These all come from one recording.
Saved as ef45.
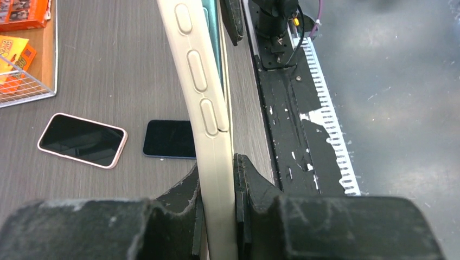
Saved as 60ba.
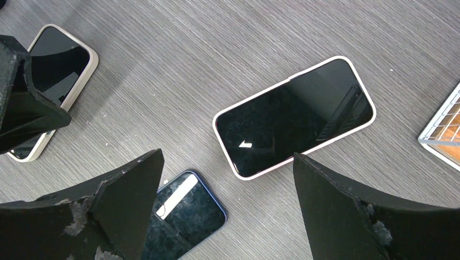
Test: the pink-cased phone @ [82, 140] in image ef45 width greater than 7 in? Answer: No.
